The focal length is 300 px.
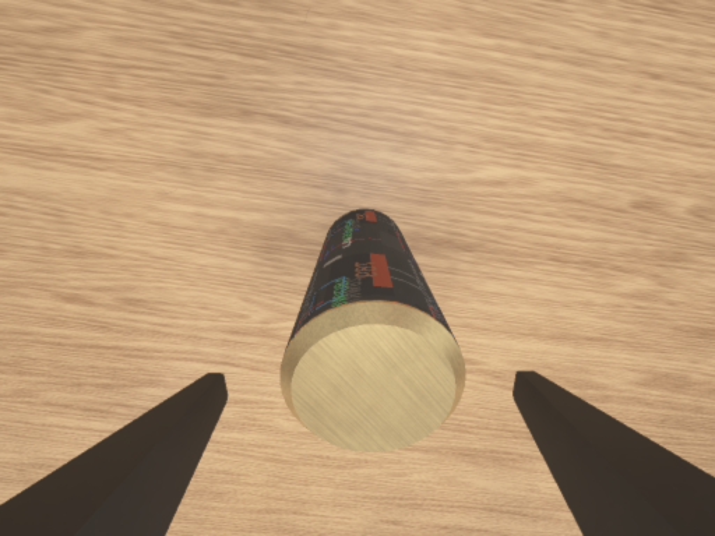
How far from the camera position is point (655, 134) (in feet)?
0.596

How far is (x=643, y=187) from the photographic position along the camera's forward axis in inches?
7.60

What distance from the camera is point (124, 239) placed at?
0.677ft

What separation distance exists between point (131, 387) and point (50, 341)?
6.8 cm

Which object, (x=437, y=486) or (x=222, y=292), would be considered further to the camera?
(x=437, y=486)

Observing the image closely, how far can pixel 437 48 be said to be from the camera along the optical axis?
16.6 centimetres

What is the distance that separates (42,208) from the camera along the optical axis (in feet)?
0.652

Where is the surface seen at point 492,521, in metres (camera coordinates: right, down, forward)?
(0.142, 0.266, 0.319)

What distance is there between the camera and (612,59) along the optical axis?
168 millimetres

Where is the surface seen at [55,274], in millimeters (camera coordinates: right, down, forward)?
(-215, 4, 216)

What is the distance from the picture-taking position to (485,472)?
292 millimetres

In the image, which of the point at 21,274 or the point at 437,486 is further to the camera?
the point at 437,486

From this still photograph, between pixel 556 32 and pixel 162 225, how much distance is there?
259 millimetres

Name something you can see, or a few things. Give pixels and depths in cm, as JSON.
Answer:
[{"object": "can", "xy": [370, 344], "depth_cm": 7.7}]

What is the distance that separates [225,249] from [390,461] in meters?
0.242

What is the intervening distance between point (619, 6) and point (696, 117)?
81 mm

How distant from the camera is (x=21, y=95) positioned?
0.573 ft
